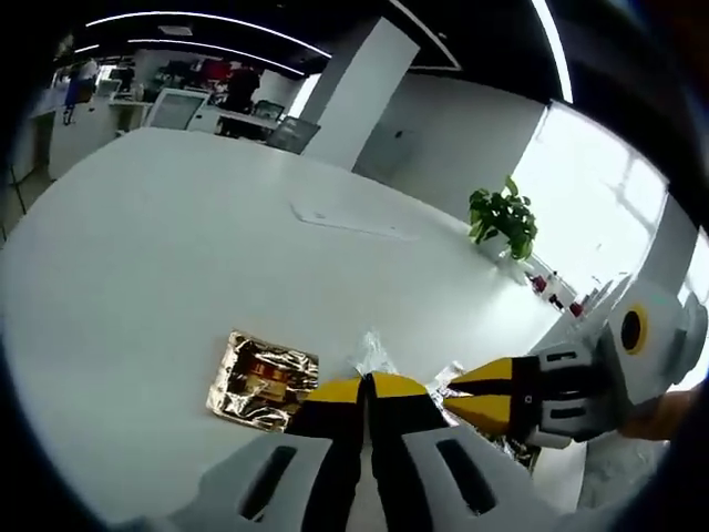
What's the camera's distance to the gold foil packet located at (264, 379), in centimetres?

12.4 centimetres

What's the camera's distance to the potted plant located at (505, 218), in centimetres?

81.9 centimetres

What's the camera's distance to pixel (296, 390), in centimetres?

12.8 centimetres

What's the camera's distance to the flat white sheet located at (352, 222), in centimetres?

43.1 centimetres

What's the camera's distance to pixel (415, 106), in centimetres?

285.3 centimetres

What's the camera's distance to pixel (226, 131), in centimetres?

185.1 centimetres

